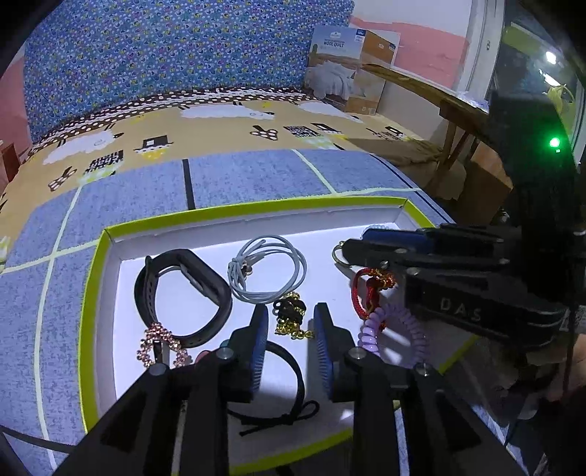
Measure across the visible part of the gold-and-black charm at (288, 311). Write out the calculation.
Physical span ≈ 2.8 cm
Opposite edges: (285, 295), (294, 339)
Apparent span = √((294 − 285)² + (339 − 295)²) = 45 px
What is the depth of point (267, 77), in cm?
102.7
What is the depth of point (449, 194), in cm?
83.8
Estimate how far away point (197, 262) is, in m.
0.130
